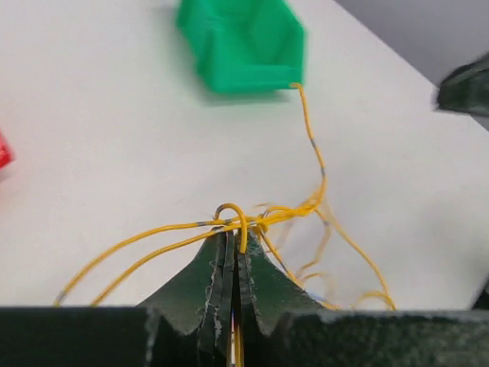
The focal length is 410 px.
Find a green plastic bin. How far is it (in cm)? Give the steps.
Location: (239, 26)
Opposite edges: (177, 24), (300, 24)
Size in the image = 300 - 177 = 123 px
True size: about 16.1 cm
Depth = focal length * true size / size in the image = 410 * 16.1 / 123 = 53.7 cm
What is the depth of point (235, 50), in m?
0.550
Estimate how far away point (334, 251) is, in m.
0.416
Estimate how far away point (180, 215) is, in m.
0.384
